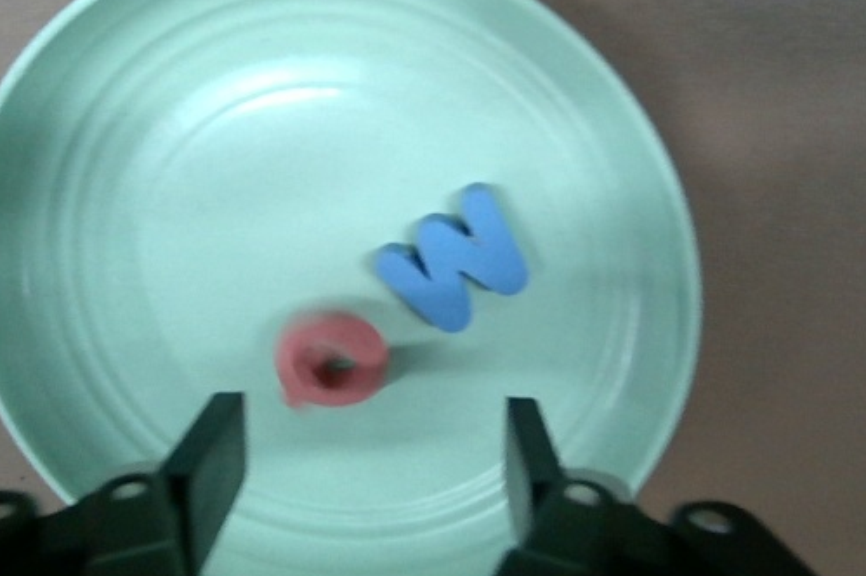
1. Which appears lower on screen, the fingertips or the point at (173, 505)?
the point at (173, 505)
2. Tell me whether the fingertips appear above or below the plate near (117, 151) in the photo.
below
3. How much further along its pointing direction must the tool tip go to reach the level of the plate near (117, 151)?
1.5 inches
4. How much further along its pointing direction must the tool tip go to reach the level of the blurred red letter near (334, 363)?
1.5 inches
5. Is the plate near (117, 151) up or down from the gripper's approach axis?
up
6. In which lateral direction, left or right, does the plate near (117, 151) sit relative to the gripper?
left
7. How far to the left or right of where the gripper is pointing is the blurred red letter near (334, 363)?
0.6 inches left
